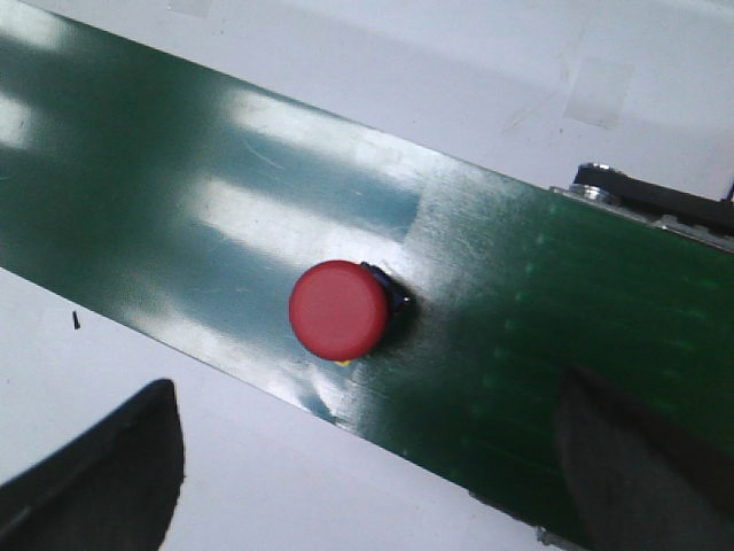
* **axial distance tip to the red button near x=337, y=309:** 6 cm
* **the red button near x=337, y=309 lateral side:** Left
